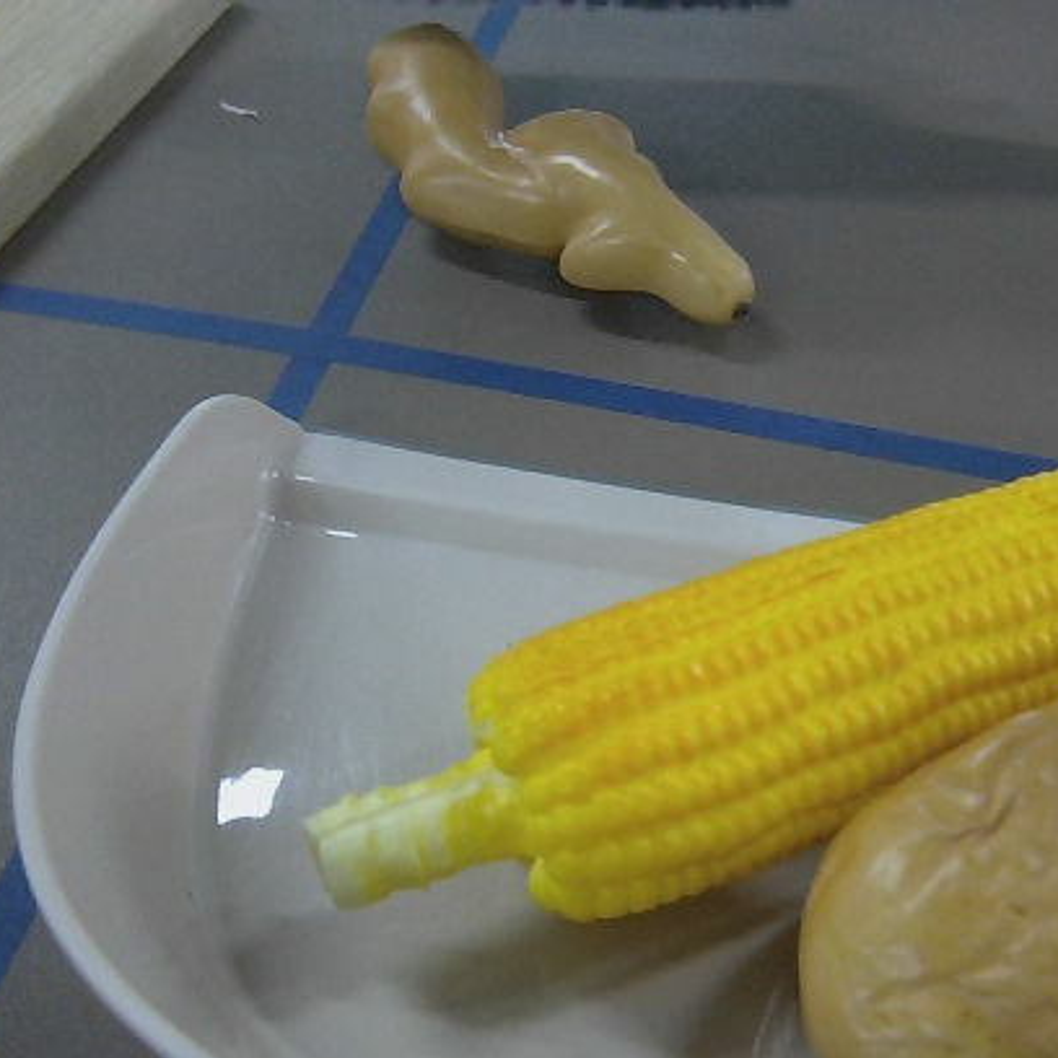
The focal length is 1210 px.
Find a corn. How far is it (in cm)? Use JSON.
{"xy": [698, 727], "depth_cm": 18.4}
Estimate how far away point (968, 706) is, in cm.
19.3
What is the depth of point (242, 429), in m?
0.269
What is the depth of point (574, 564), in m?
0.261
